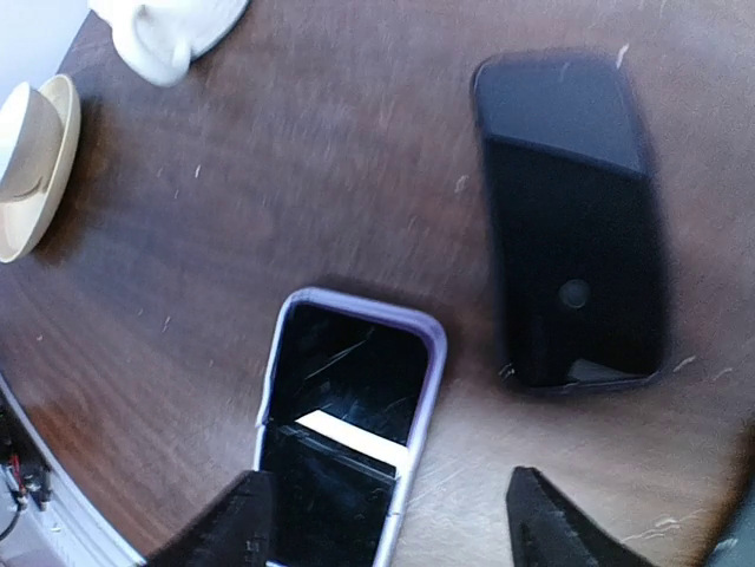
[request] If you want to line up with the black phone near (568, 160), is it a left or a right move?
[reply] The black phone near (568, 160) lies to the gripper's right.
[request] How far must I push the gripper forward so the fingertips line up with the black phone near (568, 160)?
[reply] Measured along the approach axis, the fingertips are short of the black phone near (568, 160) by 10 cm.
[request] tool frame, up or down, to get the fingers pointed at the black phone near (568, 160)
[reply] In the end effector's frame, pointing straight at the black phone near (568, 160) requires the gripper to move up.
